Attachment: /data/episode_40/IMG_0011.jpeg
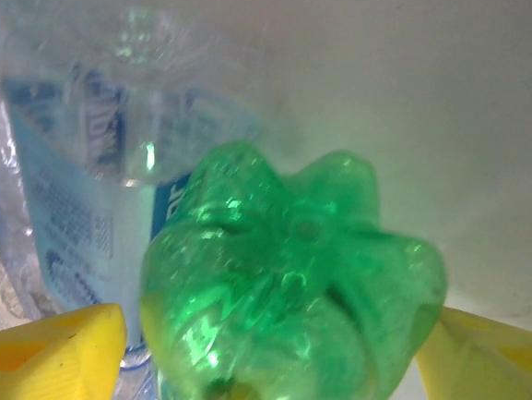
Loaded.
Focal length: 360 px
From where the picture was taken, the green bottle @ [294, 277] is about 6.4 cm away.
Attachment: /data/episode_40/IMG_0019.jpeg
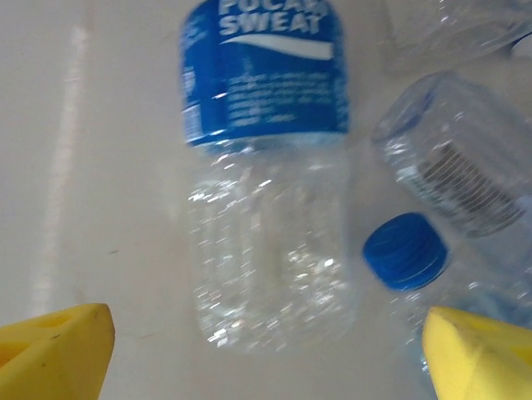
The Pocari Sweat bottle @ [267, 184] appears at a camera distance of 17.2 cm.
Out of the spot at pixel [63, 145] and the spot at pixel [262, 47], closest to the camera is the spot at pixel [262, 47].
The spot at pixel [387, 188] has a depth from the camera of 18.5 cm.
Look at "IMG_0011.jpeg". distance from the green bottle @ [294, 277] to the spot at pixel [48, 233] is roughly 7.9 cm
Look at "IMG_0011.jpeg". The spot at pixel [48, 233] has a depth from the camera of 10.4 cm.
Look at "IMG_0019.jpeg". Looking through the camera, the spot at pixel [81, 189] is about 16.4 cm away.
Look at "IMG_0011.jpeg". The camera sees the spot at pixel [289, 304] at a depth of 6.3 cm.
